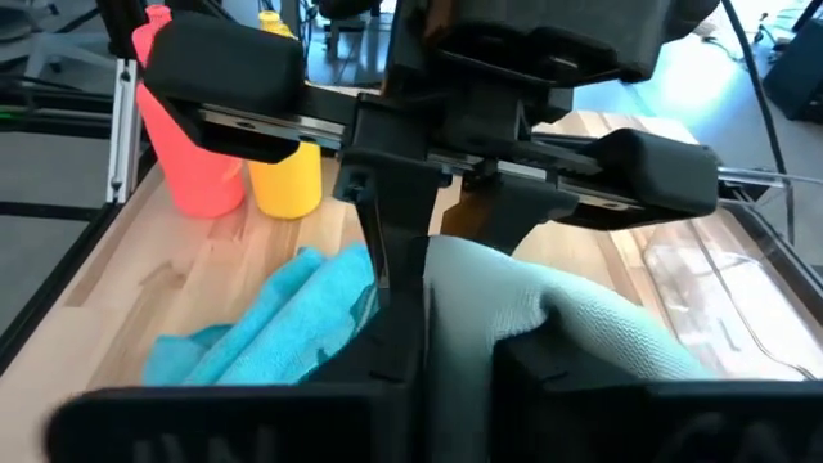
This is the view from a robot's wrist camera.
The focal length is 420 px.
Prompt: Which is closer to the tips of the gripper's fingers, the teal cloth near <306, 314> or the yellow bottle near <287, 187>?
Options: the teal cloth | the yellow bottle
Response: the teal cloth

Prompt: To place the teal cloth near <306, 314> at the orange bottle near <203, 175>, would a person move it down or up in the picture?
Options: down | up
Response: up

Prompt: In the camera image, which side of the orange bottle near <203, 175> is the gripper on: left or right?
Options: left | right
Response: right

